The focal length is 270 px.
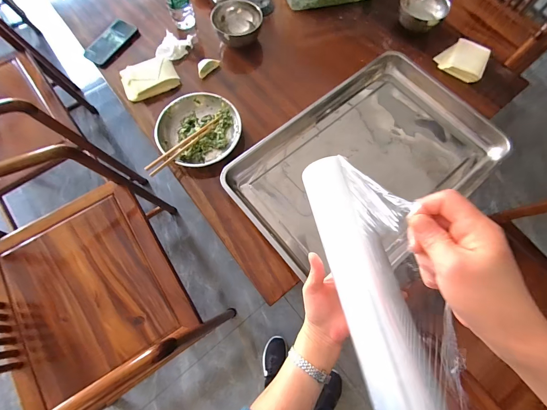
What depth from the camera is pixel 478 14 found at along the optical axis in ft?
4.10

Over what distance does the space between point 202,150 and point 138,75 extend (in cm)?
27.2

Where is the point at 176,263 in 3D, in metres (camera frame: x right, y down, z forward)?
(-0.421, 0.255, 1.171)

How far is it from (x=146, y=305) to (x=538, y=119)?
7.240ft

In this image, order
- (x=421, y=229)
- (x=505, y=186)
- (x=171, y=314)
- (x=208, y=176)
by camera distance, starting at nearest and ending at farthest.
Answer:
1. (x=421, y=229)
2. (x=208, y=176)
3. (x=171, y=314)
4. (x=505, y=186)

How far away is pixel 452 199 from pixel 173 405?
1.25m

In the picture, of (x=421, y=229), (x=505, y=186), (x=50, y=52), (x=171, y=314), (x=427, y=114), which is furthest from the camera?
(x=50, y=52)

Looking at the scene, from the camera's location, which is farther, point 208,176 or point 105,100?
point 105,100

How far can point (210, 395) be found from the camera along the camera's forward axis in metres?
1.05

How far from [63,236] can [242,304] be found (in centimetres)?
68.9

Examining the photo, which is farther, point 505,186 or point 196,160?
point 505,186

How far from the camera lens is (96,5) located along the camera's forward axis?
2.557 ft

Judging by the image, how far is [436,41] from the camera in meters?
0.76

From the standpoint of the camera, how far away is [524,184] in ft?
4.24

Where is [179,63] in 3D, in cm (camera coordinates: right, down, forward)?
(-25.2, -37.8, 71.8)

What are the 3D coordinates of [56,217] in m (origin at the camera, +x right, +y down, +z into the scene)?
(-0.671, 0.039, 0.832)

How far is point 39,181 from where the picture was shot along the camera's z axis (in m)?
1.15

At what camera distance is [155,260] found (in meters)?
0.83

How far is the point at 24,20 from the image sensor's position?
1.43 m

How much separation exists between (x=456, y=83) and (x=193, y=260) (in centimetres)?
112.0

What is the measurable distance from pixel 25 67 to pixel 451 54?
4.481 feet

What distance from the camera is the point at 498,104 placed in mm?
696

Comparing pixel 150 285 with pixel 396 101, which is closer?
pixel 396 101
